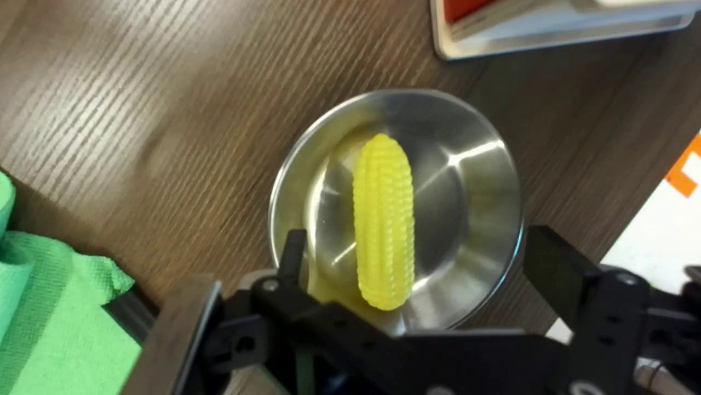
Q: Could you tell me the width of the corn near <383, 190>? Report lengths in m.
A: Approximately 0.030 m
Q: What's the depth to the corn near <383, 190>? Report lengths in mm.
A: Approximately 192 mm
